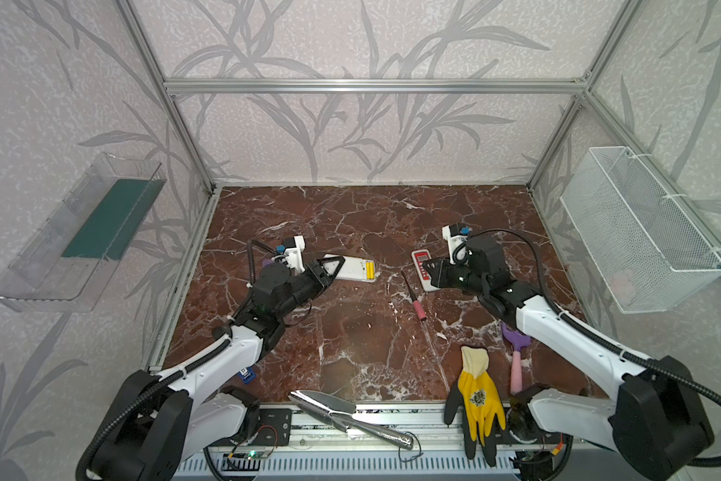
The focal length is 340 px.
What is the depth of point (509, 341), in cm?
87.5
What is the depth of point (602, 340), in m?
0.477
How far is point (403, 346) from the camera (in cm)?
87.7
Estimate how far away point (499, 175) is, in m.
1.278
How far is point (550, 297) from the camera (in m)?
0.960
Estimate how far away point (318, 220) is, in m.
1.150
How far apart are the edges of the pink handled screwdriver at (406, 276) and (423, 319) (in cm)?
13.6
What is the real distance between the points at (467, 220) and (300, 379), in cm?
71.7
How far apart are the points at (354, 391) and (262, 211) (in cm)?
65.2
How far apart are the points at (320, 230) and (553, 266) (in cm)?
73.3
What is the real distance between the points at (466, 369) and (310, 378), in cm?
37.9
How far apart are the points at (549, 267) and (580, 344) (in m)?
0.599
